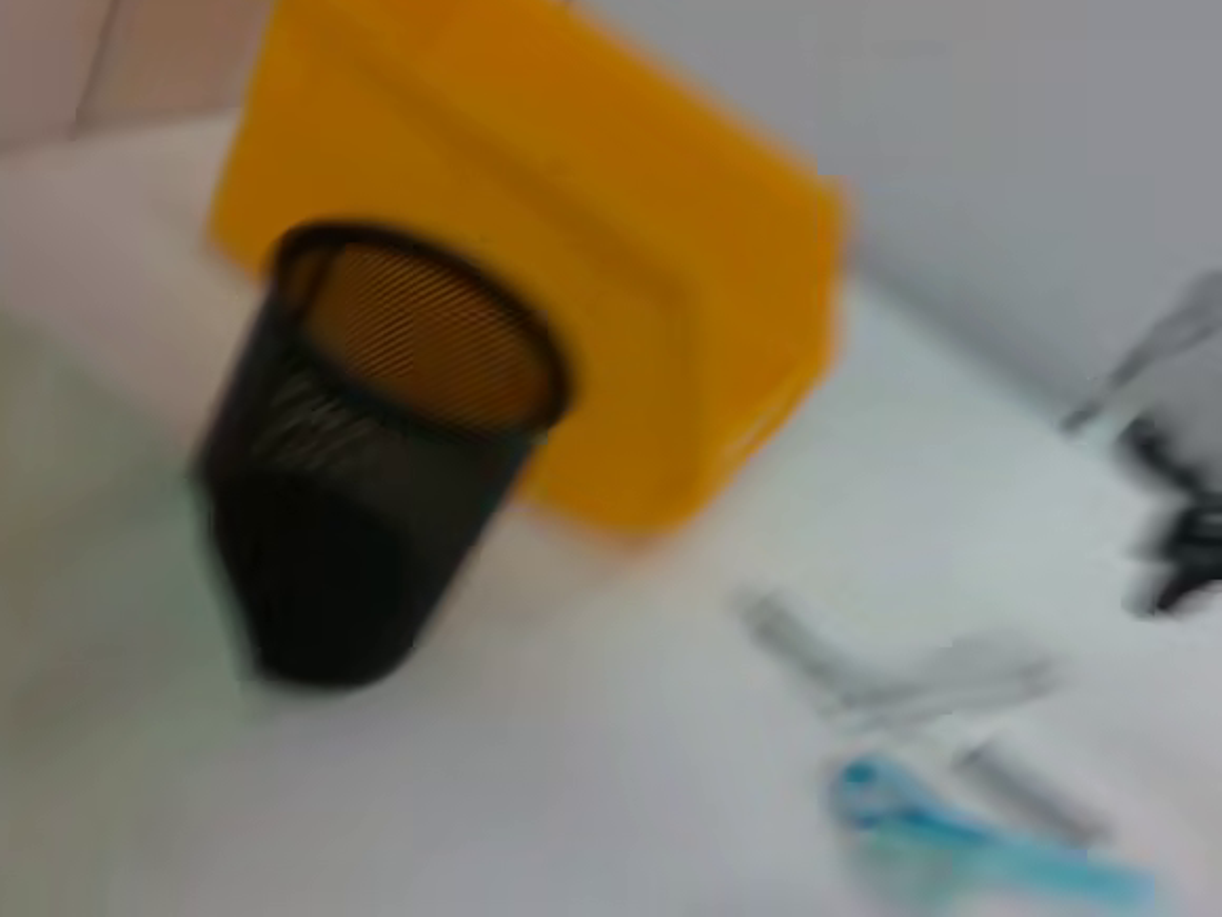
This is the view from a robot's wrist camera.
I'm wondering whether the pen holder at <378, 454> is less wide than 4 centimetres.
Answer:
no
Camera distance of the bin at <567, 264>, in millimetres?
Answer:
404 millimetres
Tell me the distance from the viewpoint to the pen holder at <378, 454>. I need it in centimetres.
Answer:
30.5 centimetres
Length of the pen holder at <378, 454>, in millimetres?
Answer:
114 millimetres
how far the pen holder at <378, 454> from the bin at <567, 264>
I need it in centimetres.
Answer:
12.4 centimetres
